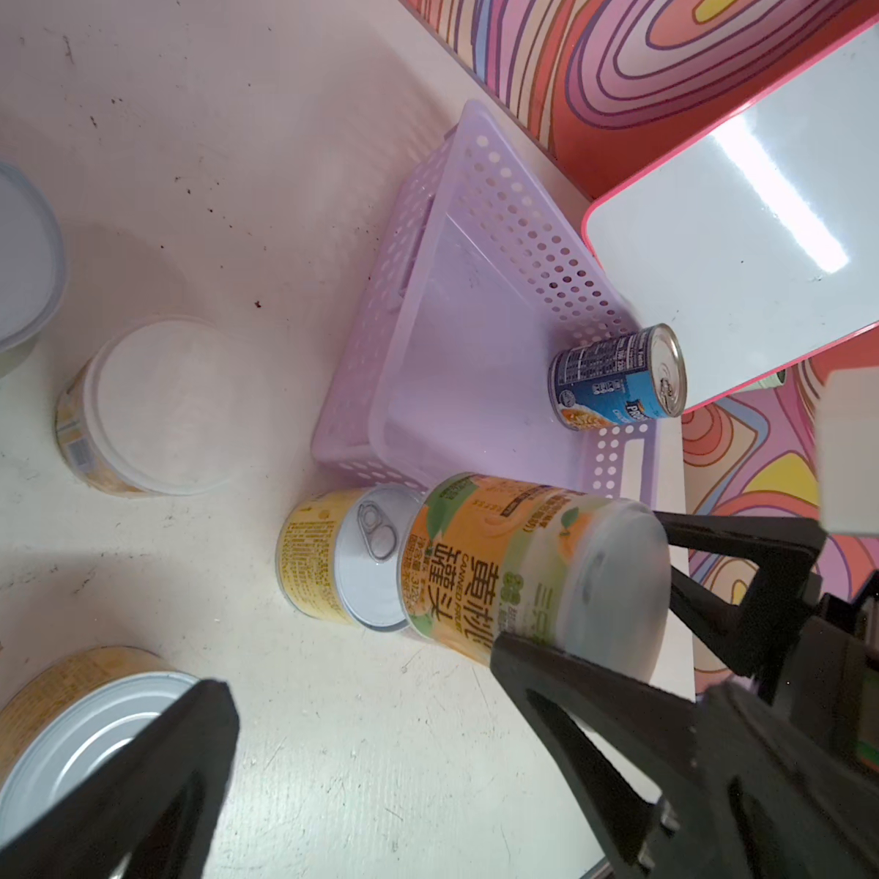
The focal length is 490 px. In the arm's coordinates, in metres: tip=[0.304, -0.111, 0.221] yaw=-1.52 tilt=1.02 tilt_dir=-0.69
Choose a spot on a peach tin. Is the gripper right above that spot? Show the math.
Peach tin: pixel (486, 568)
Where the gripper would land: (141, 615)
Offset right in the picture: about 0.076 m
Offset up in the picture: about 0.021 m
Picture right, in the arm's axes = (cos(yaw), sin(yaw)) = (cos(-1.52), sin(-1.52)) = (0.051, -0.999)
Picture up, in the arm's axes = (-sin(yaw), cos(yaw)) = (0.999, 0.051)
Move = offset right * picture right + offset up * picture up = 0.076 * (0.051, -0.999) + 0.021 * (0.999, 0.051) = (0.025, -0.075) m
Target = tip + move = (0.304, -0.111) + (0.025, -0.075) = (0.329, -0.186) m
Distance to move = sqrt(0.025^2 + (-0.075)^2) = 0.079 m
Lined up (within 0.02 m)? 0.079 >= 0.02, so no
